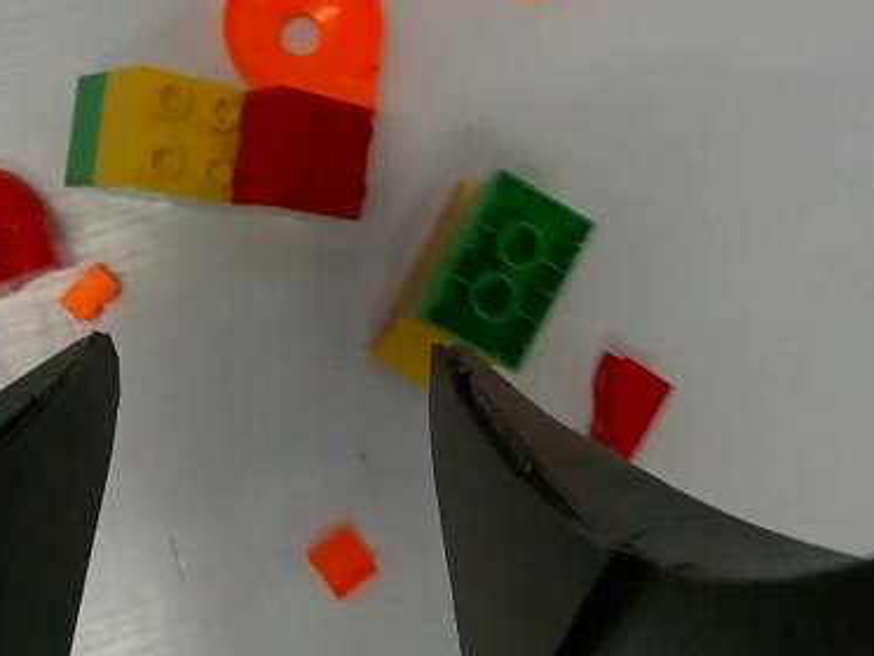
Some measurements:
Suppose a haze effect is added that grows stronger toward the top of the picture; which of the large green brick near (514, 249) or the red lego near (305, 144) looks hazier? -> the red lego
Panning a tight window horizontally from the red lego near (305, 144) toward the yellow brick near (172, 127): is that a pan to the left or right? -> left
With the origin at the yellow brick near (172, 127) and x increasing to the left in the image, is the red lego near (305, 144)'s x coordinate negative or positive? -> negative
